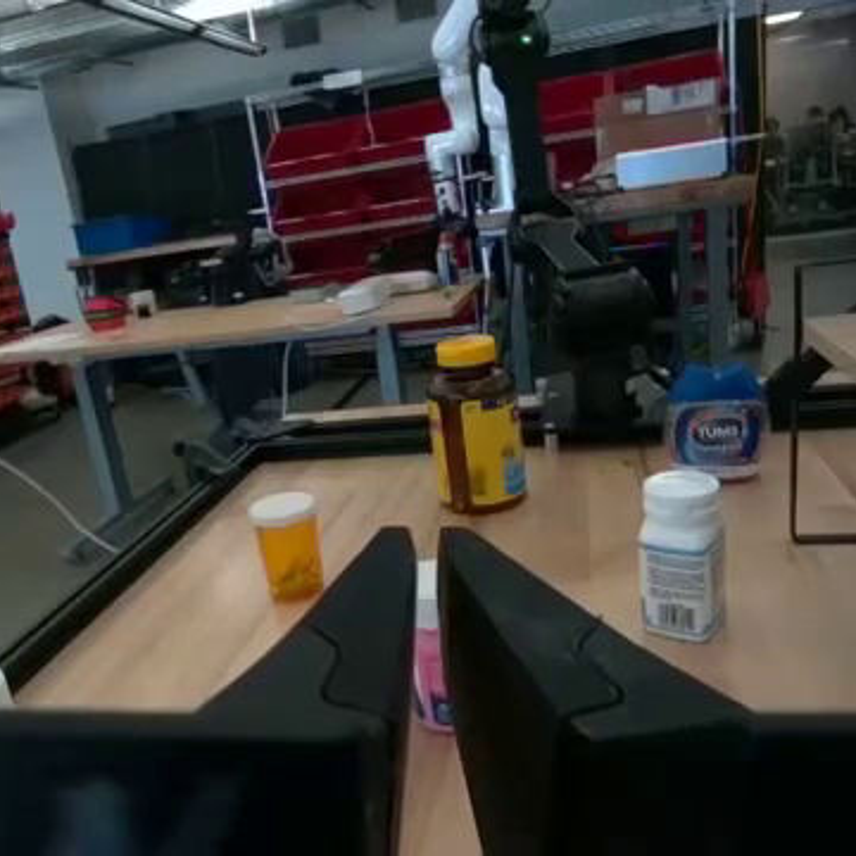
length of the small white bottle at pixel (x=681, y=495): 4 inches
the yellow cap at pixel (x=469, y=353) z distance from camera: 24 inches
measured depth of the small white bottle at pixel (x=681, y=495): 16 inches
